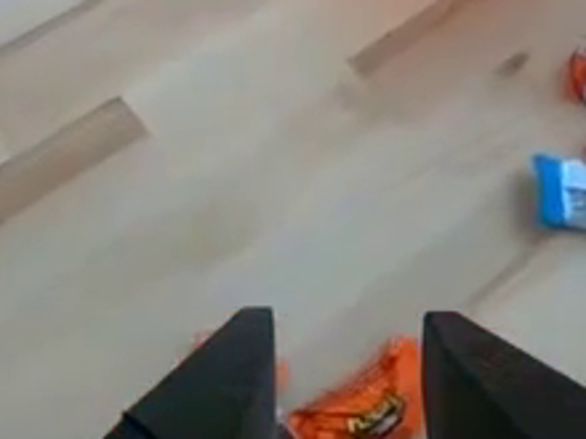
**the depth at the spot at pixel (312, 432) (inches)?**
That's 12.4in.

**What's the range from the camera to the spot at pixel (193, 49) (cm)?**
38.8cm.

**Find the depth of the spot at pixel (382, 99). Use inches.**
About 15.5in from the camera.

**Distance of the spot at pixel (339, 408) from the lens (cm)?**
I'd say 32.2cm.

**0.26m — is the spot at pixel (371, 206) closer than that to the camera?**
No.

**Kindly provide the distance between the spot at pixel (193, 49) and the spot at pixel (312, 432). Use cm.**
They're about 17.9cm apart.

